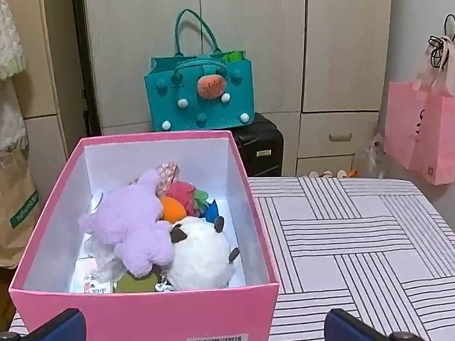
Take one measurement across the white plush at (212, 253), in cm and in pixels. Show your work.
True size ≈ 6.6 cm
Opposite edges: (174, 253), (237, 254)
Size in pixels = √((237 − 174)² + (254 − 253)²) = 63 px
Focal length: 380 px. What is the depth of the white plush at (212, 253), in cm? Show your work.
Distance = focal length × true size / size in pixels = 380 × 6.6 / 63 = 39.8 cm
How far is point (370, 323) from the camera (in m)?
0.360
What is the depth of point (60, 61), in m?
1.214
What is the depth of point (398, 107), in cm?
106.8
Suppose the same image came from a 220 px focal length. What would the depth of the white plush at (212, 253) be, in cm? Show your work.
Distance = focal length × true size / size in pixels = 220 × 6.6 / 63 = 23.0 cm
